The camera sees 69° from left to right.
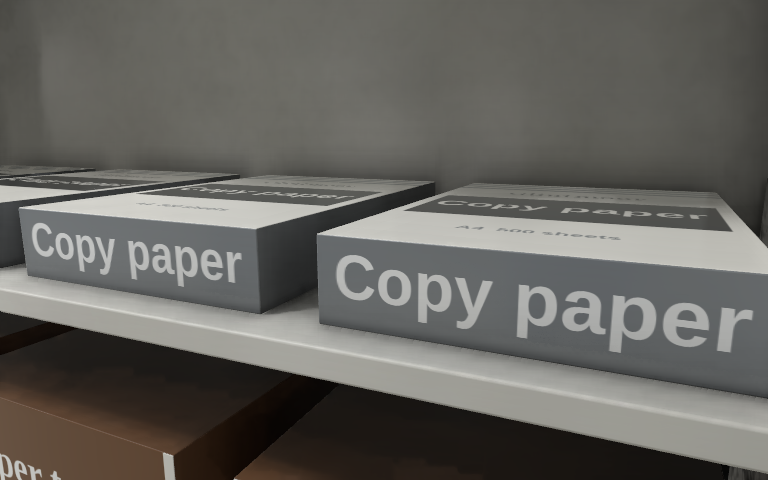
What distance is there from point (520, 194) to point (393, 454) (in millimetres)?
232

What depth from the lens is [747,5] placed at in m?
0.47

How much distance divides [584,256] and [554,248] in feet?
0.06

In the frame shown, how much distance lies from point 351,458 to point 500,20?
42.6cm

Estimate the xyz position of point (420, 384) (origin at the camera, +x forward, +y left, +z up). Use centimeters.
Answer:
(26.2, -1.7, -6.7)

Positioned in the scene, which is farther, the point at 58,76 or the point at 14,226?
the point at 58,76

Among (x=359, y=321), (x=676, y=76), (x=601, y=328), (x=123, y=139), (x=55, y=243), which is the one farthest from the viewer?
(x=123, y=139)

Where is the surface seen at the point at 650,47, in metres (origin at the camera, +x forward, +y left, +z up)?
(0.503, -0.239, 0.173)

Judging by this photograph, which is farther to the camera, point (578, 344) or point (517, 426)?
point (517, 426)

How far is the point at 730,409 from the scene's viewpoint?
0.22 metres

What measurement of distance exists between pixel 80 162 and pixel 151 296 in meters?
0.58

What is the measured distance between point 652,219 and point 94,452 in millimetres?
441

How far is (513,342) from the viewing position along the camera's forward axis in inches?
10.54

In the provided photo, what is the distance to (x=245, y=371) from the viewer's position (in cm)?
53.6

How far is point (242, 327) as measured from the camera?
0.31m

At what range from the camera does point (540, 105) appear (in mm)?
552

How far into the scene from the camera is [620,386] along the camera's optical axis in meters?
0.24

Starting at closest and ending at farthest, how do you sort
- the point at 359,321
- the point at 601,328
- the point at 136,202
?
the point at 601,328
the point at 359,321
the point at 136,202

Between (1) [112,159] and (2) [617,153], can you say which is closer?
(2) [617,153]

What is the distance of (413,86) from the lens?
60.3 centimetres

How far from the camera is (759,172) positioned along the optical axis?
0.49 metres

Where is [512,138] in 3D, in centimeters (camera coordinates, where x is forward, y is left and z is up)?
(56.9, -13.0, 10.3)

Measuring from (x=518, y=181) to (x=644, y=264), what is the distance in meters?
0.35
